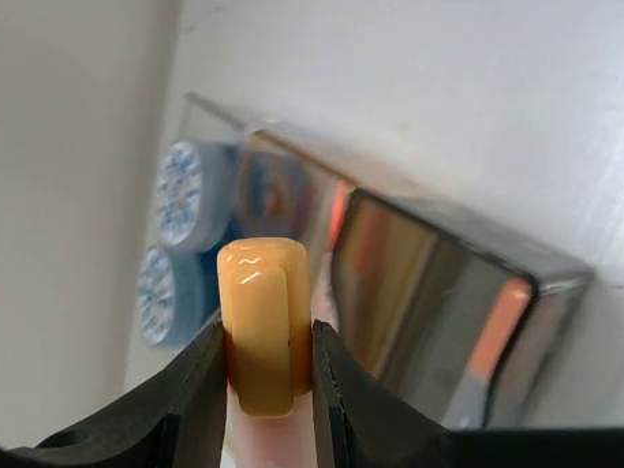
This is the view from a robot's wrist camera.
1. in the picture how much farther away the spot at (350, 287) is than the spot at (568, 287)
~11.3 cm
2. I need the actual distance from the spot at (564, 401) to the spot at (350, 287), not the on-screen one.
~12.2 cm
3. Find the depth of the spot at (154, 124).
~49.4 cm
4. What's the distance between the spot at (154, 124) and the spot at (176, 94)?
~4.5 cm
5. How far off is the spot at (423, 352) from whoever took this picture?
~26.4 cm
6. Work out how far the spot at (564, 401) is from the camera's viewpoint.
~21.6 cm
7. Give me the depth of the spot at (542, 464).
~3.2 cm
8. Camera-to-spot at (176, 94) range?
~46.4 cm
